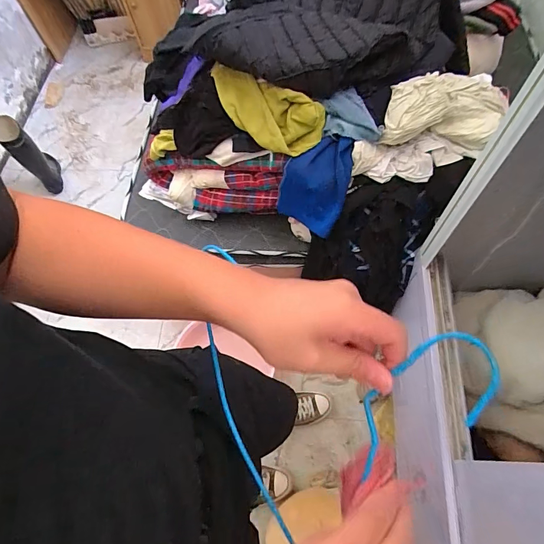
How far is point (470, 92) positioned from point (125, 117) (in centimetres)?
160.2

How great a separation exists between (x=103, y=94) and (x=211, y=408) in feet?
7.125

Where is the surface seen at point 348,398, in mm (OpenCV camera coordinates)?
(269, 443, 1326)

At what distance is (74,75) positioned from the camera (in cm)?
207.4

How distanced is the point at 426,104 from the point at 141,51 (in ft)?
5.680

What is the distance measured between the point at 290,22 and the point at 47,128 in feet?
5.209

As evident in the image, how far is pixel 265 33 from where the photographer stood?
0.848m

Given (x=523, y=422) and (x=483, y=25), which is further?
(x=483, y=25)

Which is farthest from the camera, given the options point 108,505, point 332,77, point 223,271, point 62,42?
point 62,42

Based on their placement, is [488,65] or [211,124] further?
[488,65]

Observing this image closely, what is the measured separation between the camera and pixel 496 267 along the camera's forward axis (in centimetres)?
103.7

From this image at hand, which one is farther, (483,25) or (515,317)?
(483,25)

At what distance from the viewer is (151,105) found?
6.411ft

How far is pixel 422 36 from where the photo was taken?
955mm

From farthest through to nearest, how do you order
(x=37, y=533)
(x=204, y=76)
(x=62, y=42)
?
(x=62, y=42), (x=204, y=76), (x=37, y=533)

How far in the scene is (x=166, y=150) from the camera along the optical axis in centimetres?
106.9

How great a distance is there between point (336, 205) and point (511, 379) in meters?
0.624

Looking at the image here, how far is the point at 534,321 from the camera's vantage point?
96.8cm

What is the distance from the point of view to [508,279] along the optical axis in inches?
42.09

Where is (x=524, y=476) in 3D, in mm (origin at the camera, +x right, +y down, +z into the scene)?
(775, 626, 1150)

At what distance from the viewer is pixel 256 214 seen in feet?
3.811

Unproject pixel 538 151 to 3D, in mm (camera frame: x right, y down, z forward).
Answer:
(500, -225, 693)

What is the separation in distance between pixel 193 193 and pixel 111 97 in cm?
129.2
